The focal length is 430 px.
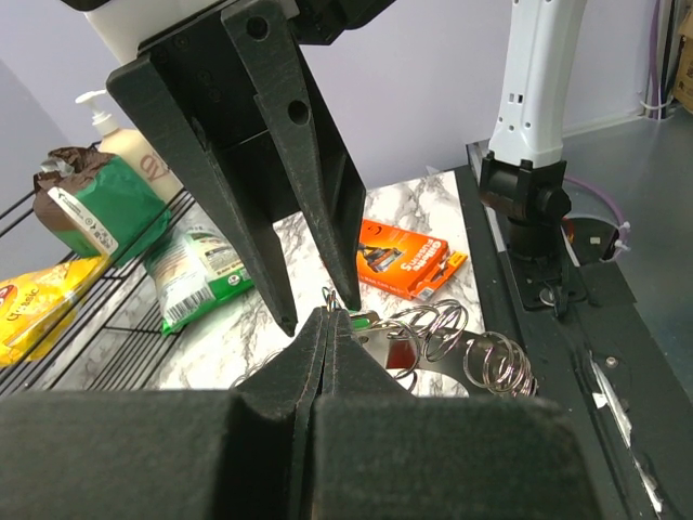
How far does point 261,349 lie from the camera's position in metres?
0.59

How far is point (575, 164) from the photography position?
659 millimetres

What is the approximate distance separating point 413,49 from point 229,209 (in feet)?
2.04

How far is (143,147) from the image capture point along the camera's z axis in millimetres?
636

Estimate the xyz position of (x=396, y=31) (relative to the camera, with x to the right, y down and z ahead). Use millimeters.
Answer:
(75, -367, 663)

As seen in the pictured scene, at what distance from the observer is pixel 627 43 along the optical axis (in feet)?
2.10

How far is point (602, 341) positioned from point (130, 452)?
1.626 feet

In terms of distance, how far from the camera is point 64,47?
2.337ft

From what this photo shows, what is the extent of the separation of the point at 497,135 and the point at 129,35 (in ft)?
1.27

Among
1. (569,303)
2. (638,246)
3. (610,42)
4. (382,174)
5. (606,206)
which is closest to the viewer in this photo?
(569,303)

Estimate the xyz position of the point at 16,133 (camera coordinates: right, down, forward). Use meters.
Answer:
(-0.577, -0.228, 0.728)

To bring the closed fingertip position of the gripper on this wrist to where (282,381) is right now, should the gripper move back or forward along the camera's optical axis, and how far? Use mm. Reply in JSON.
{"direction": "back", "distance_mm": 65}

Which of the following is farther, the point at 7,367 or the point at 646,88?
the point at 646,88

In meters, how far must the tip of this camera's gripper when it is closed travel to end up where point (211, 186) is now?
0.07

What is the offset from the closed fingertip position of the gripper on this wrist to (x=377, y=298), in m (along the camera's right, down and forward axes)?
(0.045, 0.027, 0.438)

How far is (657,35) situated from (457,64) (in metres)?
0.28

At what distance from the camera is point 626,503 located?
335mm

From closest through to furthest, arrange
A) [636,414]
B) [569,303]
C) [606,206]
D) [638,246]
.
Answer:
[636,414] → [569,303] → [638,246] → [606,206]

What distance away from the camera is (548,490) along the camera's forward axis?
30mm

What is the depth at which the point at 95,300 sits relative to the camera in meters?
0.54

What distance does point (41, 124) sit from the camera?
2.548 feet

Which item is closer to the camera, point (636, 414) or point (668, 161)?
point (636, 414)

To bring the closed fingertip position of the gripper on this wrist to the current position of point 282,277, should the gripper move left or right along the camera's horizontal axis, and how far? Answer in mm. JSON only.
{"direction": "left", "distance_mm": 23}

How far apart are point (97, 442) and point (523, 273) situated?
55.0cm

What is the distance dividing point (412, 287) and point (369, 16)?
13.94 inches

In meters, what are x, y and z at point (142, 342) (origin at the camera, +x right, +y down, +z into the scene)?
(-0.331, 0.124, 0.674)

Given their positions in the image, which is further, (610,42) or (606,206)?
(610,42)
